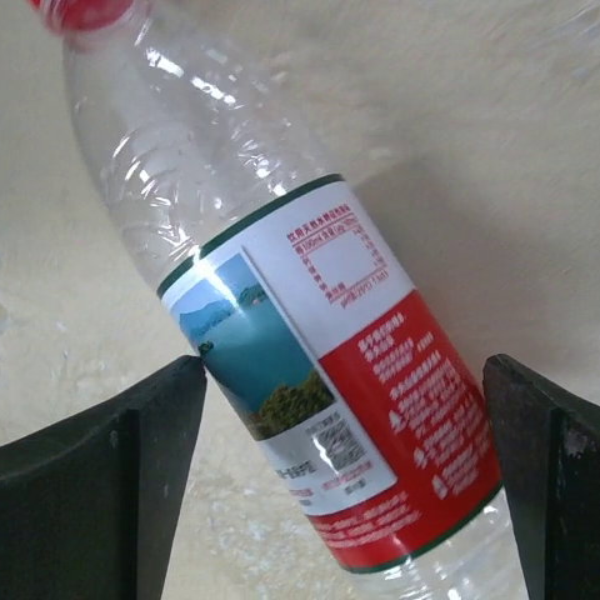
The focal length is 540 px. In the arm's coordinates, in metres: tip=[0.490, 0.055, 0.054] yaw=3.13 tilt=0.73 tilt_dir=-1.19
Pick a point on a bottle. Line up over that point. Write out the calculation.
Bottle: pixel (266, 261)
Going straight down, the gripper lands at: (343, 364)
Gap right in the image: about -0.010 m
Gap up in the image: about 0.031 m
Image right, in the arm's axes = (cos(yaw), sin(yaw)) = (cos(3.13), sin(3.13)) = (-1.000, 0.012)
Image up, in the arm's axes = (-sin(yaw), cos(yaw)) = (-0.012, -1.000)
Move = gap right * image right + gap up * image up = -0.010 * (-1.000, 0.012) + 0.031 * (-0.012, -1.000) = (0.010, -0.031) m
New position = tip + move = (0.490, 0.055) + (0.010, -0.031) = (0.500, 0.024) m
Length of the move = sqrt(0.010^2 + (-0.031)^2) = 0.033 m
Lined up already (within 0.02 m)? 0.033 >= 0.02, so no
